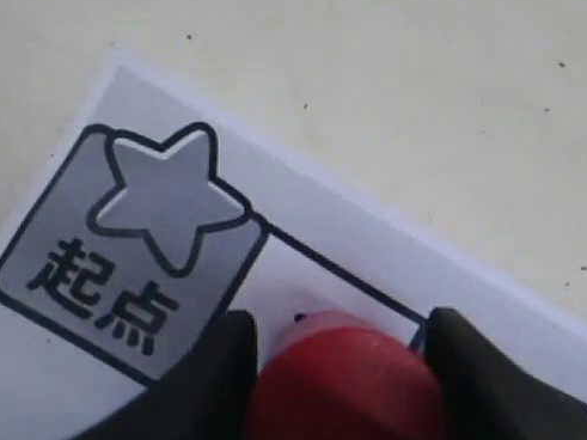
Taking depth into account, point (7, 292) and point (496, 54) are 141 mm apart.
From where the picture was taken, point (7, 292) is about 149 mm away.
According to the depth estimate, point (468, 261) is 153 mm from the camera.
